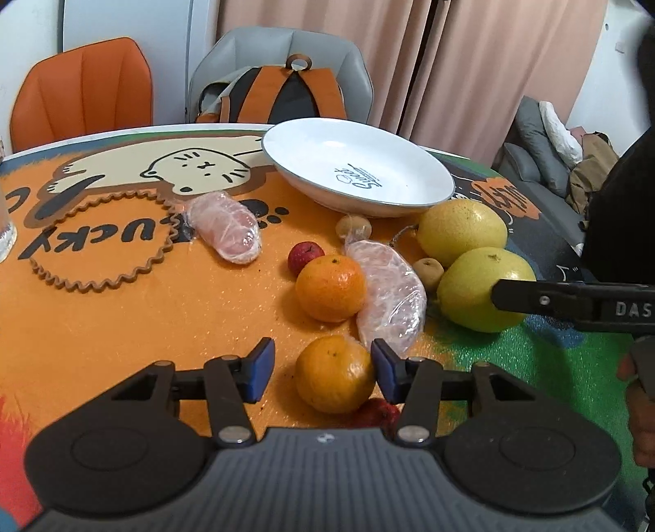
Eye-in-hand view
### distance from the spot at column 140, row 51 to the spot at column 383, row 336 in cm?
approximately 103.0 cm

### distance from the spot at column 422, row 27 to the spot at column 504, row 88 in cm?
approximately 72.1 cm

### distance from the spot at column 327, row 138 to the spot at column 379, row 345 in cm?
approximately 30.5 cm

### How do the spot at column 379, row 345 and the spot at column 459, row 61 compare, which is closer to the camera?
the spot at column 379, row 345

### Looking at this photo, what's the depth of the spot at column 327, row 138 in cm?
approximately 36.3 cm

### In this picture, how far from the camera is the spot at column 383, row 336 in cm?
approximately 17.4 cm

### In terms of distance from the camera, by what margin does the spot at column 504, row 88 exceed the spot at column 140, row 51 in cm?
approximately 78.6 cm

